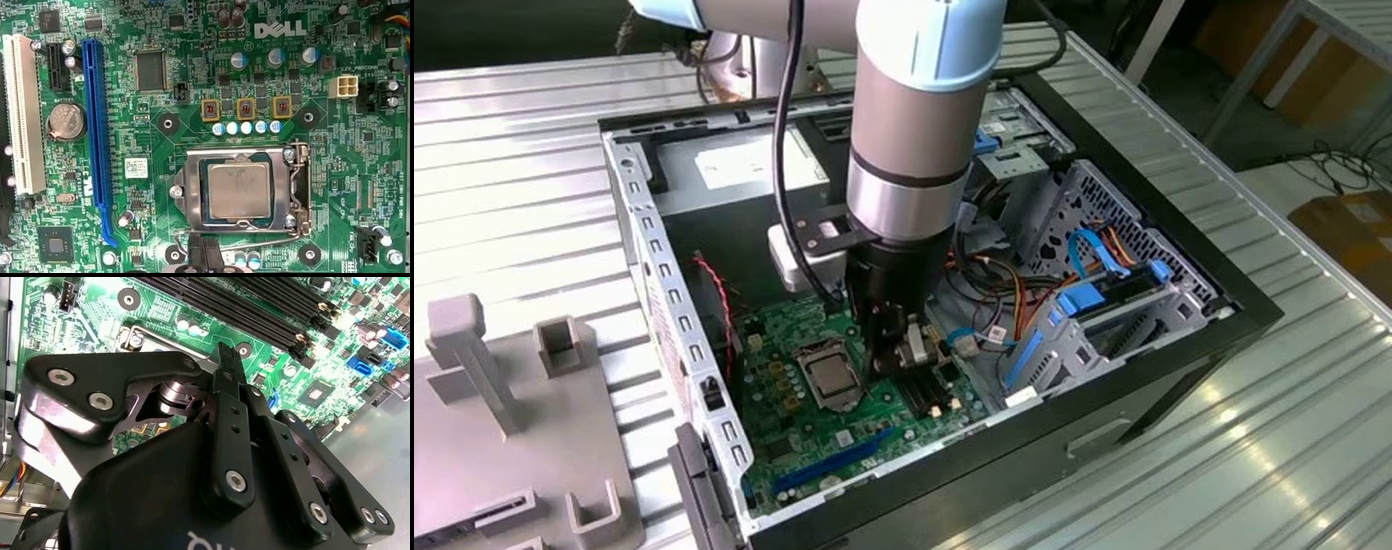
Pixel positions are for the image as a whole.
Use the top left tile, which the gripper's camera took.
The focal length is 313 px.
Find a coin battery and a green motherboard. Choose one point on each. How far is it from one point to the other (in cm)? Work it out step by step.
Coin battery: pixel (66, 122), depth ≈ 17.4 cm
Green motherboard: pixel (333, 154), depth ≈ 16.5 cm
Offset across the image ≈ 14.6 cm
Depth offset = 17.4 − 16.5 = 0.9 cm
Distance = √(offset across the image² + depth offset²) = √(14.6² + 0.9²) = 14.6 cm
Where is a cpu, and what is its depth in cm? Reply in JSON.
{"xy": [235, 189], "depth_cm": 16.7}
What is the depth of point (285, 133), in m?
0.166
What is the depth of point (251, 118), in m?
0.162
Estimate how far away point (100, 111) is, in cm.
17.0
